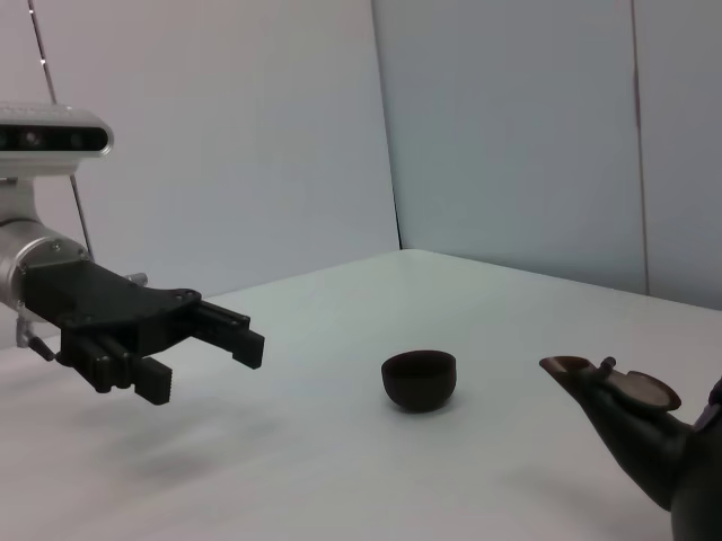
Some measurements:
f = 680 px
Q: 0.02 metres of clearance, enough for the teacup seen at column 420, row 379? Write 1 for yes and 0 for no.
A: 0
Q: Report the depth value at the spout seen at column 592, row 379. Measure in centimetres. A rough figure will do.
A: Around 25 centimetres
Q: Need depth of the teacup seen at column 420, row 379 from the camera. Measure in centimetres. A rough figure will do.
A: Around 45 centimetres
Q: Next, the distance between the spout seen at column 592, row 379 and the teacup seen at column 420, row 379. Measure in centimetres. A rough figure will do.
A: Around 20 centimetres
